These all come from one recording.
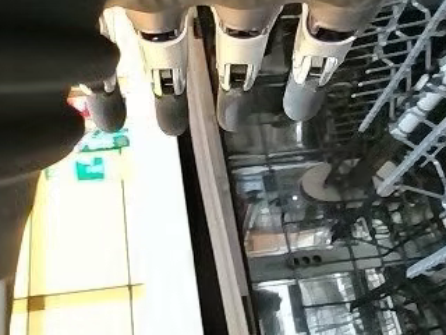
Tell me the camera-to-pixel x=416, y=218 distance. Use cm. 49.0
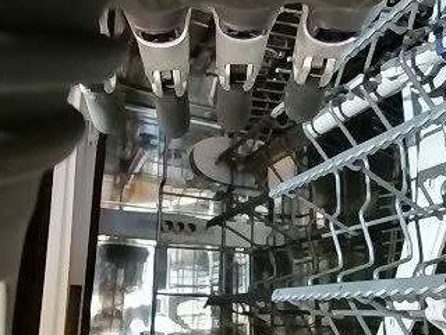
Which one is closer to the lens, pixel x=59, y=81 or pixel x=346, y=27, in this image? pixel x=59, y=81
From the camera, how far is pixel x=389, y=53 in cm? 32.4
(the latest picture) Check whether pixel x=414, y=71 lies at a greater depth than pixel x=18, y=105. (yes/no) yes
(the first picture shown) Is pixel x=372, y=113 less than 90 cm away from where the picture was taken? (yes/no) yes
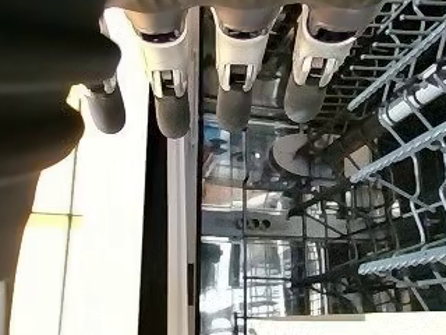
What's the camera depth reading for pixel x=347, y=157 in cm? 54.1
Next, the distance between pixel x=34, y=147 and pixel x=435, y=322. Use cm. 18.8
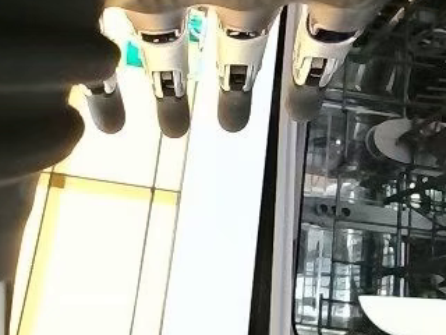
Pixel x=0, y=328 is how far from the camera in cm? 6.6
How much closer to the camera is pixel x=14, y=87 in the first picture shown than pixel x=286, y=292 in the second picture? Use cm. 26.0
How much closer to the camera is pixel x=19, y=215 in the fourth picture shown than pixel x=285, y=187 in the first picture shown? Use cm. 52.4
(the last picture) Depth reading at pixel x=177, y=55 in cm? 15.6
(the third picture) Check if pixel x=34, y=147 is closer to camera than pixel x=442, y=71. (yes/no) yes
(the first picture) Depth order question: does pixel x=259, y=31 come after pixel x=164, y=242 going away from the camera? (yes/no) no
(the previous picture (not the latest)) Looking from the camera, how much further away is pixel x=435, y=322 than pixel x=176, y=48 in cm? 3.5
